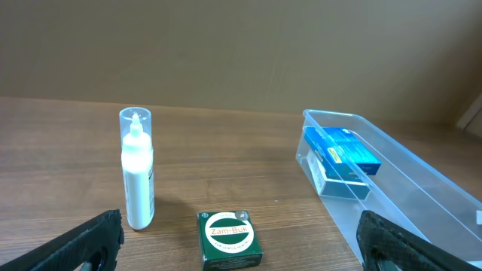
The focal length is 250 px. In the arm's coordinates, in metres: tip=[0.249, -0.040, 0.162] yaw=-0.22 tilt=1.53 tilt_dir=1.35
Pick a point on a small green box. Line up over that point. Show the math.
Small green box: pixel (230, 239)
Going straight down, the gripper lands: below the picture
Error right in the picture ≈ 0.014 m
Error up in the picture ≈ 0.116 m
Picture right, in the arm's axes = (cos(yaw), sin(yaw)) = (cos(-0.22), sin(-0.22)) = (0.976, -0.218)
Picture up, in the arm's axes = (-sin(yaw), cos(yaw)) = (0.218, 0.976)
Move = error right · picture right + error up · picture up = 0.014 · (0.976, -0.218) + 0.116 · (0.218, 0.976) = (0.039, 0.110) m
New position = tip + move = (0.249, -0.040) + (0.039, 0.110) = (0.288, 0.070) m
Length of the move = √(0.039² + 0.110²) = 0.117 m
Lined up to begin with (within 0.02 m)? 0.117 ≥ 0.02, so no
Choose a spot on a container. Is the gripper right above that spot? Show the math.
Container: pixel (392, 177)
Going straight down, the gripper lands: below the picture
Error right in the picture ≈ 0.272 m
Error up in the picture ≈ 0.254 m
Picture right, in the arm's axes = (cos(yaw), sin(yaw)) = (cos(-0.22), sin(-0.22)) = (0.976, -0.218)
Picture up, in the arm's axes = (-sin(yaw), cos(yaw)) = (0.218, 0.976)
Move = error right · picture right + error up · picture up = 0.272 · (0.976, -0.218) + 0.254 · (0.218, 0.976) = (0.321, 0.189) m
New position = tip + move = (0.249, -0.040) + (0.321, 0.189) = (0.570, 0.149) m
Length of the move = √(0.321² + 0.189²) = 0.373 m
Lined up (within 0.02 m)? 0.373 ≥ 0.02, so no
